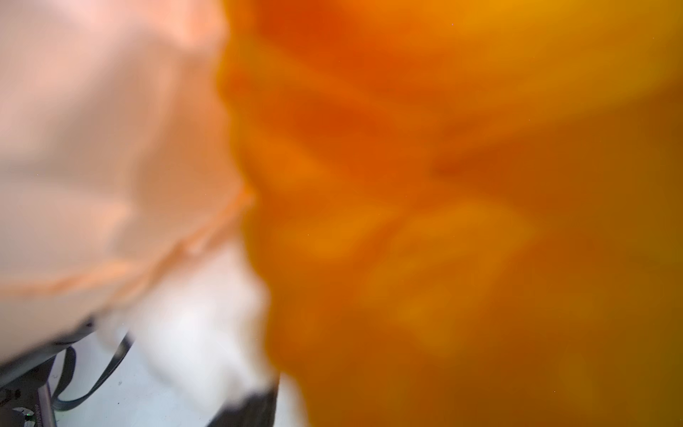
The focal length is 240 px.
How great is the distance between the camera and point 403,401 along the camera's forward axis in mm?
69

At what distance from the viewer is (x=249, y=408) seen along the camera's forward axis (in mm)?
61

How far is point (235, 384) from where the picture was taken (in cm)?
10.6

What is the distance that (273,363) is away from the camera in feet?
0.25

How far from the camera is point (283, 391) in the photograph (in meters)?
0.11

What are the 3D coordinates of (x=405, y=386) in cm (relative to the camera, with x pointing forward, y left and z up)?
(6.8, -2.2, -4.6)

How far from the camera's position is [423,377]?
8.7 cm

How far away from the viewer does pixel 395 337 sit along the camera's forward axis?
94 millimetres

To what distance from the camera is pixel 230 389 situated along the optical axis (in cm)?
10.4

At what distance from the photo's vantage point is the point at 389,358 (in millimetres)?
82
